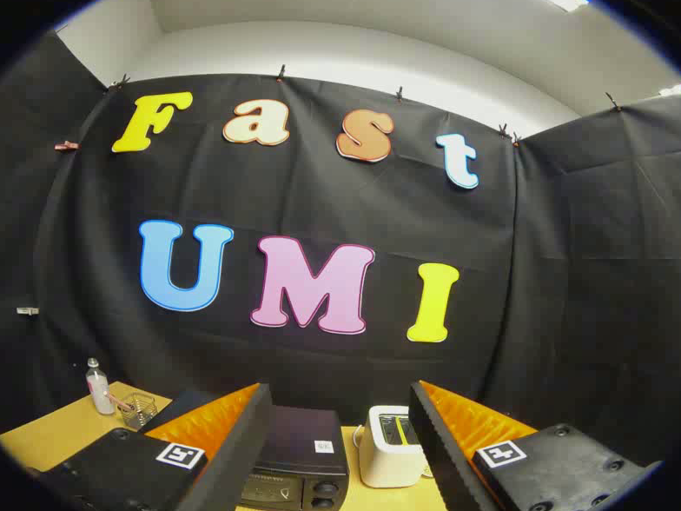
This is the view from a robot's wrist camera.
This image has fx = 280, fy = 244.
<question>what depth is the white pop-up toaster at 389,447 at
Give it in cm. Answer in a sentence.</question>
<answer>The white pop-up toaster at 389,447 sits 39.4 centimetres from the camera.</answer>
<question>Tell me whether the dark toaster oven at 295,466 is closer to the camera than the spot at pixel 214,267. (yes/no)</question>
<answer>yes</answer>
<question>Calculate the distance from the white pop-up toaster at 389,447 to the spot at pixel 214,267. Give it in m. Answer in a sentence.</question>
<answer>The direct distance between the white pop-up toaster at 389,447 and the spot at pixel 214,267 works out to 0.718 metres.</answer>
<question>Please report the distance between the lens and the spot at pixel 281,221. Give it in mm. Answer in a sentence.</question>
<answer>The distance between the lens and the spot at pixel 281,221 is 851 millimetres.</answer>
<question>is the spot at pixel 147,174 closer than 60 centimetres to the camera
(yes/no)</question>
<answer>no</answer>
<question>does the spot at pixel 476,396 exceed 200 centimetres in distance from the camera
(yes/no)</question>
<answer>no</answer>
